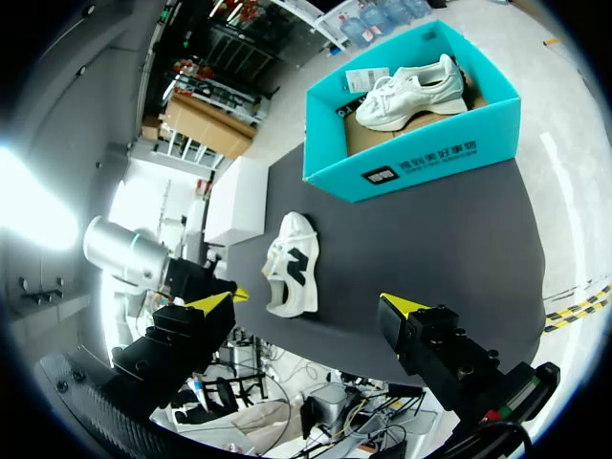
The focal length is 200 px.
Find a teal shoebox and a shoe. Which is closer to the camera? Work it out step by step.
Teal shoebox: pixel (338, 172), depth ≈ 34.2 cm
Shoe: pixel (288, 268), depth ≈ 48.0 cm
Comparison: 34.2 < 48.0
Closer to the camera: teal shoebox
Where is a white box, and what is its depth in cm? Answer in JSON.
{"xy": [236, 207], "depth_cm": 70.3}
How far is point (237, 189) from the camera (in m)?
0.720
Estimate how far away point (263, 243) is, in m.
0.756
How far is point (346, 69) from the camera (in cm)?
37.2
